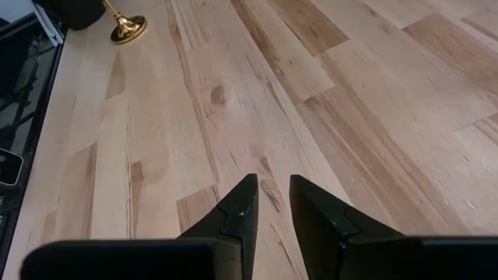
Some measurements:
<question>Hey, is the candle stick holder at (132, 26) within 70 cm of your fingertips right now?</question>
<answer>Yes</answer>
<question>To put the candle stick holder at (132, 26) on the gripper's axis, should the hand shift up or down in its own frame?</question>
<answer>Up</answer>
